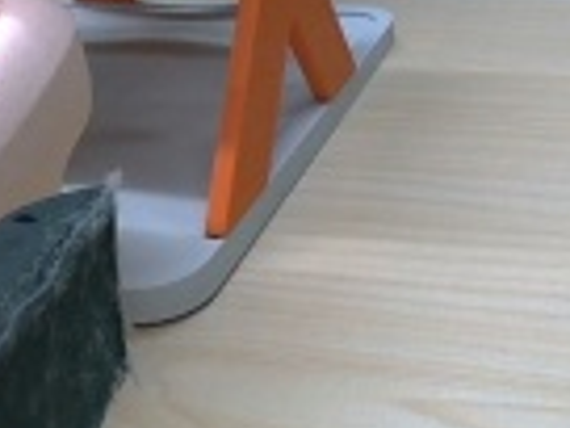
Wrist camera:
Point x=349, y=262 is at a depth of 29.3cm.
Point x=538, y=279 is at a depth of 27.3cm.
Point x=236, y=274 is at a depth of 29.4cm.
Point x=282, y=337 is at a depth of 26.3cm.
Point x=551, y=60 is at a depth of 42.2cm.
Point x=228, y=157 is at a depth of 28.6cm.
